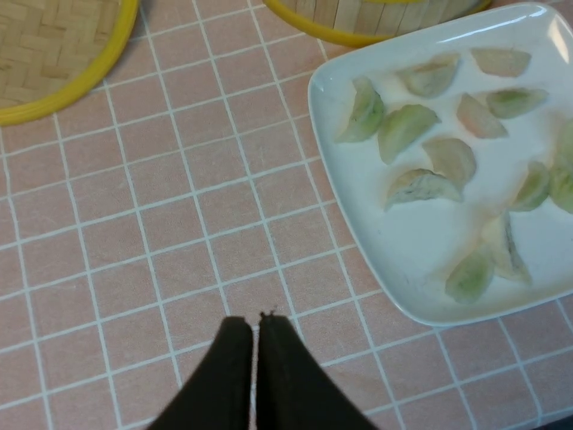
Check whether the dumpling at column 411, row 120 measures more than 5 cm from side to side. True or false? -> False.
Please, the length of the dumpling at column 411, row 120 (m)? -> Looks like 0.048 m.
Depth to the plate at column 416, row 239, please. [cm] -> Roughly 41.0 cm.
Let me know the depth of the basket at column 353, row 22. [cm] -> It's 44.6 cm away.
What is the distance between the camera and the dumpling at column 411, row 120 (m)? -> I'd say 0.425 m.
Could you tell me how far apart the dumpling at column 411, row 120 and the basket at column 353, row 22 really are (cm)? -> They're about 9.6 cm apart.
